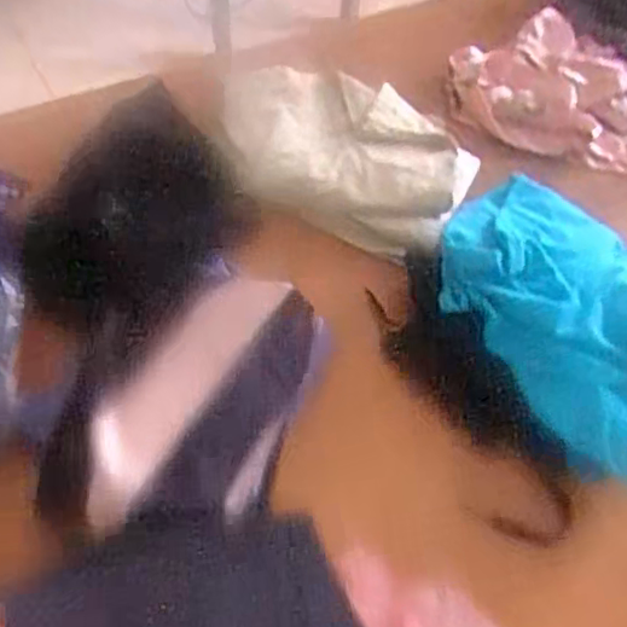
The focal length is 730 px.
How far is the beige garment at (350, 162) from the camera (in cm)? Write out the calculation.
Endpoints: (223, 93), (462, 203)
Physical size ≈ 29.2 cm
Size in the image = √((462 - 223)² + (203 - 93)²) = 263 px
Distance = focal length × physical size / size in the image = 730 × 29.2 / 263 = 81.0 cm
